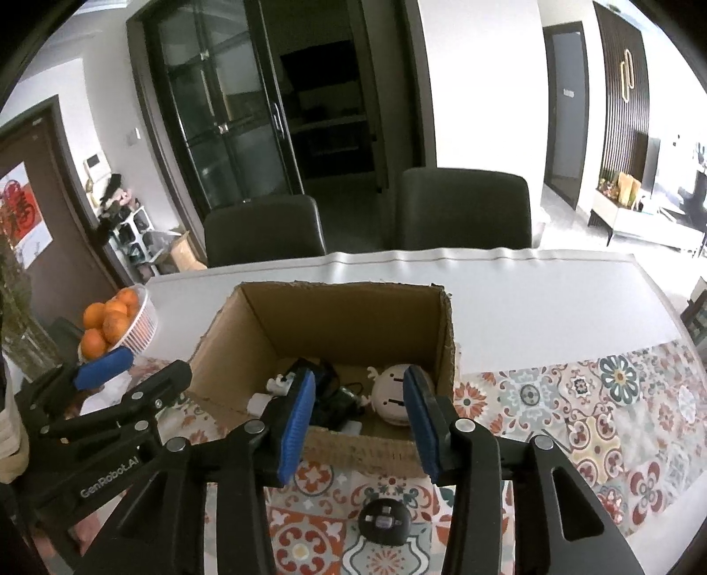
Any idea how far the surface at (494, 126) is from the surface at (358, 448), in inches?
approx 54.0 in

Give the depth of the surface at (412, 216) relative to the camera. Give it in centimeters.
About 68.6 cm.

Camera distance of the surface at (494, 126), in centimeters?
Somewhere near 95.4 cm.

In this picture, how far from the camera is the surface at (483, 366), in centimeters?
Its depth is about 34.1 cm.

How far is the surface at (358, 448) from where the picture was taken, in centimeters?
Somewhere near 17.3 cm.

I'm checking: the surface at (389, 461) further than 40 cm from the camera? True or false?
False.

